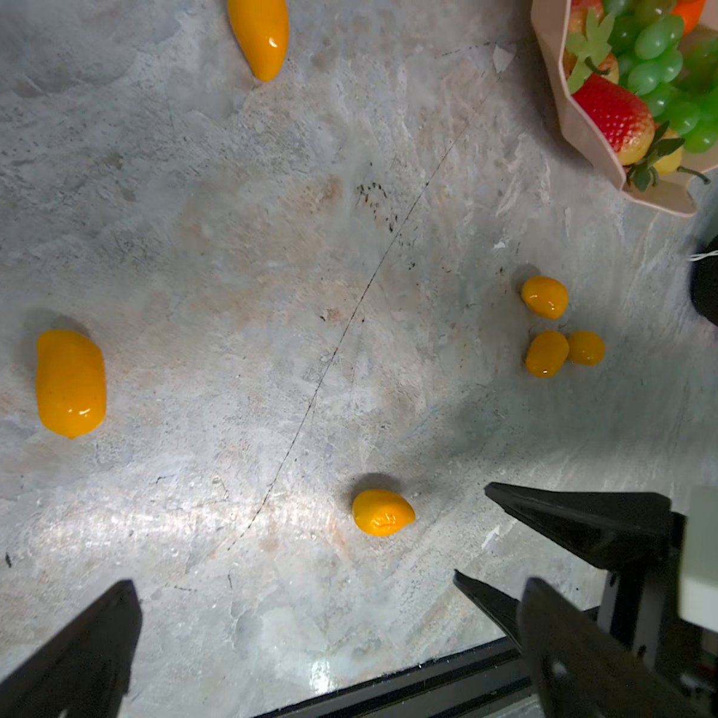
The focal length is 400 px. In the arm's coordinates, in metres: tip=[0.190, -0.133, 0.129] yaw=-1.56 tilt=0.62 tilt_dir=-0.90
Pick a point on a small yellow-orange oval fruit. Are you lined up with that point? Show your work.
Small yellow-orange oval fruit: pixel (70, 360)
Spot straight below the gripper: (210, 450)
Error right in the picture ≈ -0.056 m
Error up in the picture ≈ 0.047 m
Picture right, in the arm's axes = (cos(yaw), sin(yaw)) = (cos(-1.56), sin(-1.56)) = (0.011, -1.000)
Picture up, in the arm's axes = (-sin(yaw), cos(yaw)) = (1.000, 0.011)
Move = error right × picture right + error up × picture up = -0.056 × (0.011, -1.000) + 0.047 × (1.000, 0.011) = (0.046, 0.057) m
Goal = tip + move = (0.190, -0.133) + (0.046, 0.057) = (0.236, -0.076) m
Length of the move = √(0.046² + 0.057²) = 0.073 m
Lined up (within 0.02 m)? 0.073 ≥ 0.02, so no
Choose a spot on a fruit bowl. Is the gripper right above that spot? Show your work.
Fruit bowl: pixel (668, 195)
Spot straight below the gripper: (210, 450)
Error right in the picture ≈ 0.300 m
Error up in the picture ≈ 0.140 m
Picture right, in the arm's axes = (cos(yaw), sin(yaw)) = (cos(-1.56), sin(-1.56)) = (0.011, -1.000)
Picture up, in the arm's axes = (-sin(yaw), cos(yaw)) = (1.000, 0.011)
Move = error right × picture right + error up × picture up = 0.300 × (0.011, -1.000) + 0.140 × (1.000, 0.011) = (0.143, -0.298) m
Goal = tip + move = (0.190, -0.133) + (0.143, -0.298) = (0.333, -0.431) m
Length of the move = √(0.143² + (-0.298)²) = 0.331 m
Lined up (within 0.02 m)? 0.331 ≥ 0.02, so no
